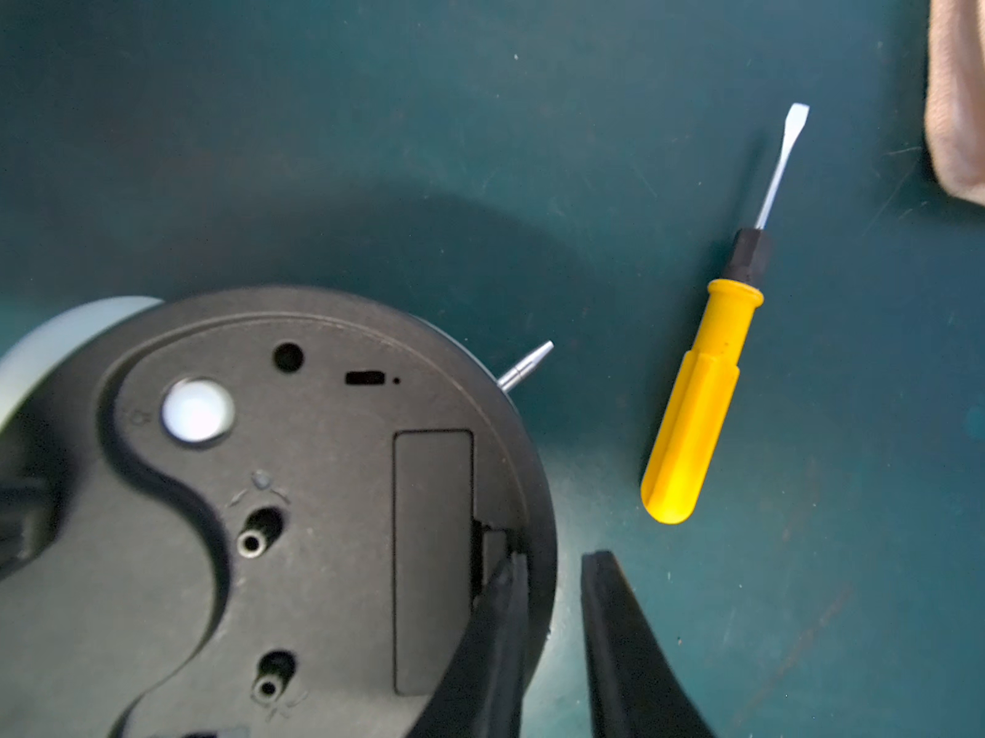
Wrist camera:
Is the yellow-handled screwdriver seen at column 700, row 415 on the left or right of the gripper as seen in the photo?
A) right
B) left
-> A) right
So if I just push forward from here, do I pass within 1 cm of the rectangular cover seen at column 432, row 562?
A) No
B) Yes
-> A) No
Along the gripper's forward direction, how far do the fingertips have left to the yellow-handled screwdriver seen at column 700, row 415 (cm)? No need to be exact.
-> 6 cm
